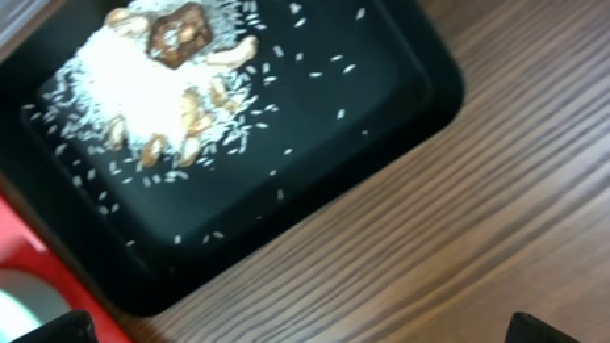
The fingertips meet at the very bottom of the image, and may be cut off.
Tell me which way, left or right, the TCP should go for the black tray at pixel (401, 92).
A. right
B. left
A
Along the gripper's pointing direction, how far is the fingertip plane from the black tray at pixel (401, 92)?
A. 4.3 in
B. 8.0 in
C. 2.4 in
B
